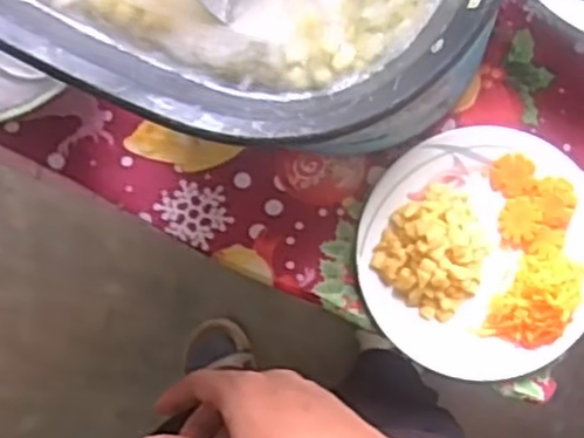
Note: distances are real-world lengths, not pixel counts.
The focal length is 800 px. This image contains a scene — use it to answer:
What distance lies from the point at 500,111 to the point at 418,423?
2.362 ft

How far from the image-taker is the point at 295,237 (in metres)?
0.692

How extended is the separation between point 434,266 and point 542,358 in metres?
0.123

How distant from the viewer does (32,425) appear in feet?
4.779

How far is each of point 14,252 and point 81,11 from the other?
1176 millimetres

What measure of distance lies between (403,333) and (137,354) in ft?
2.751

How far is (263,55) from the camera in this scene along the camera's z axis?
323 millimetres

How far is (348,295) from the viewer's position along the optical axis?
0.672 metres

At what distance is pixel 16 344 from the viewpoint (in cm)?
146.2

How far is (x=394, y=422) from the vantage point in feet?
4.160

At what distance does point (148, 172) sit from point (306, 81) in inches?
15.94

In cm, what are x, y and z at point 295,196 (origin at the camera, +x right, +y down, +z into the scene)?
(0.8, -1.9, 69.1)

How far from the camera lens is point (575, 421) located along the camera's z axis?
4.424 ft

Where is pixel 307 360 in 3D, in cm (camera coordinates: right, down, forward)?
(3.3, 23.1, 132.5)

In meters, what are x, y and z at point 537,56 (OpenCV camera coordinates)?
(0.214, -0.142, 0.668)

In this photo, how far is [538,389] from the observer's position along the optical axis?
64.8cm

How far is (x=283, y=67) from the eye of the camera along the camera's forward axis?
32.2cm
